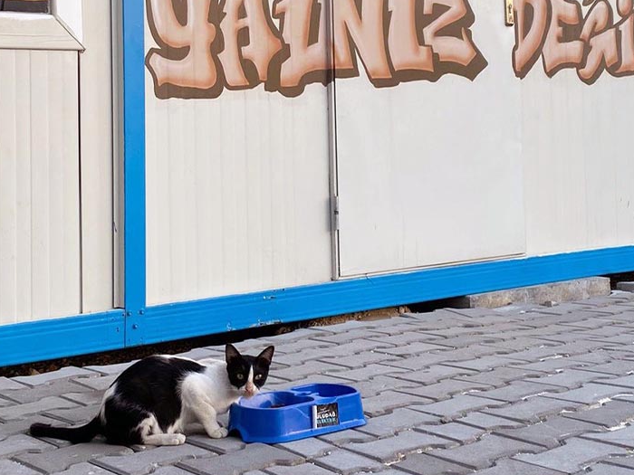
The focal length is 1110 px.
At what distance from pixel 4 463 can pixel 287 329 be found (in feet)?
8.41

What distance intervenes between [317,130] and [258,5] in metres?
0.72

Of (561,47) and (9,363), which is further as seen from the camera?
(561,47)

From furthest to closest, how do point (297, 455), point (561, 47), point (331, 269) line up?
point (561, 47)
point (331, 269)
point (297, 455)

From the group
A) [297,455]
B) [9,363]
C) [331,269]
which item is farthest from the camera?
[331,269]

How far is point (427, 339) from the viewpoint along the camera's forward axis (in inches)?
218

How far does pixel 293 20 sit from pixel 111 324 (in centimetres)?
184

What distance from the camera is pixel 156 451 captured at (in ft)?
11.7

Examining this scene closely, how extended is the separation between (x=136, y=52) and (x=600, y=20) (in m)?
3.62

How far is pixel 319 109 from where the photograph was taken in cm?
580

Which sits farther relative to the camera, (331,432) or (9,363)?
(9,363)

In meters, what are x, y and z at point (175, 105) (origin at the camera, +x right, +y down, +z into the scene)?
(-0.67, -0.62, 5.22)

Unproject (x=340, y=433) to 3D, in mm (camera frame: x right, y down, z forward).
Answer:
(78, 662, 3744)

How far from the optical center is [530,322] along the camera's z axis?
20.0ft

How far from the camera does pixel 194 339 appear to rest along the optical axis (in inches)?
215

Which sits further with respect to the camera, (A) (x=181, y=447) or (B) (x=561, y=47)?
(B) (x=561, y=47)

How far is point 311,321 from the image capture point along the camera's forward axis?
598 cm

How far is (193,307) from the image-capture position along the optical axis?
5.26 metres

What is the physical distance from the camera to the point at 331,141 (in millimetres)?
5831

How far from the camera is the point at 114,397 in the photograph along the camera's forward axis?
11.9 ft

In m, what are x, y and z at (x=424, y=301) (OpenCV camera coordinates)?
(0.62, 0.37, 6.37)

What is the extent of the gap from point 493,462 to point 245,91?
8.84 ft

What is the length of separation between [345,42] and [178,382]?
8.96ft
